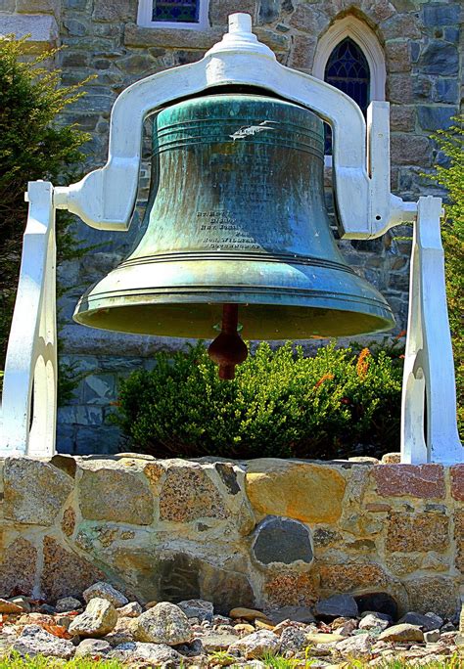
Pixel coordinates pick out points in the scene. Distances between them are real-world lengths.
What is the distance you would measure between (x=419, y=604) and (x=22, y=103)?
16.4 ft

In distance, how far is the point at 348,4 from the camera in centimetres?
934

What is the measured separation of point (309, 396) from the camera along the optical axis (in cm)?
714

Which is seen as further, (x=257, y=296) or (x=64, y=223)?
(x=64, y=223)

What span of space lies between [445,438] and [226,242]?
44.2 inches

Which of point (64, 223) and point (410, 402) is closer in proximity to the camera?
point (410, 402)

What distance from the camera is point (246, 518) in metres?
3.59

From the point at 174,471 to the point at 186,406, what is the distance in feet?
11.2

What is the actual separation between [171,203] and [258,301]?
0.68 meters

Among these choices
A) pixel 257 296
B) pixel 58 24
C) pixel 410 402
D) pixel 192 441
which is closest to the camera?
pixel 257 296

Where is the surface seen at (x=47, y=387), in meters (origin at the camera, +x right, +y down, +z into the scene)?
(-0.81, 0.23, 4.35)

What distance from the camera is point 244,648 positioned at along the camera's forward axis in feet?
9.90

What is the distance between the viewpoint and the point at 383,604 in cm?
362

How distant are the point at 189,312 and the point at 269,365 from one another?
9.85 feet

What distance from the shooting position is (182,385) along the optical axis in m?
7.18

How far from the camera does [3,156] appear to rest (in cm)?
685

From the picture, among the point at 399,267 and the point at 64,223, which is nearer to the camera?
the point at 64,223

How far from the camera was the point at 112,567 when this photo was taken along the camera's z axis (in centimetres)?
358

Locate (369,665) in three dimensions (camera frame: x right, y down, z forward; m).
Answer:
(0.41, 0.98, 2.92)

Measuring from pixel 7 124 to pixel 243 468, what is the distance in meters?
4.39

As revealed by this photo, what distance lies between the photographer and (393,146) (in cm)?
927

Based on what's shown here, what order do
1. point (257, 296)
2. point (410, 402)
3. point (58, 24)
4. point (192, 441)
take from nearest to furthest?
point (257, 296) → point (410, 402) → point (192, 441) → point (58, 24)

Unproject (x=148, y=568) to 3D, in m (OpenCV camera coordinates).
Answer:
(-0.30, 0.85, 3.57)
